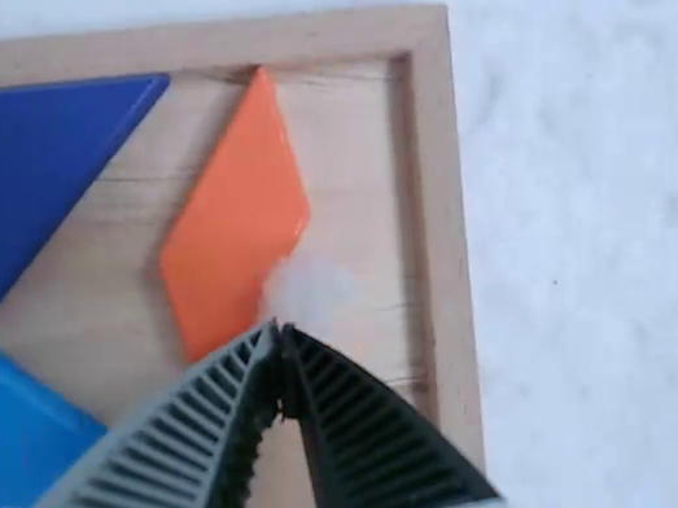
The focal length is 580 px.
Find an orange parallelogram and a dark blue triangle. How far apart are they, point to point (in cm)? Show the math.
Orange parallelogram: pixel (231, 222), depth ~ 13.4 cm
Dark blue triangle: pixel (21, 167), depth ~ 12.5 cm
Gap in the image plane ~ 4.5 cm
Depth gap = 13.4 - 12.5 = 0.9 cm
Total distance = sqrt(gap in the image plane**2 + depth gap**2) = sqrt(4.5**2 + 0.9**2) = 4.6 cm
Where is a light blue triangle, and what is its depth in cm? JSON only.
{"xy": [21, 425], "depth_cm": 12.9}
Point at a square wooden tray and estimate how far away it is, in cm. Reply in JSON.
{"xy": [432, 185], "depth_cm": 13.9}
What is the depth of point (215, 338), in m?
0.135
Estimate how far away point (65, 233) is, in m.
0.132
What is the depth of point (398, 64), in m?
0.138
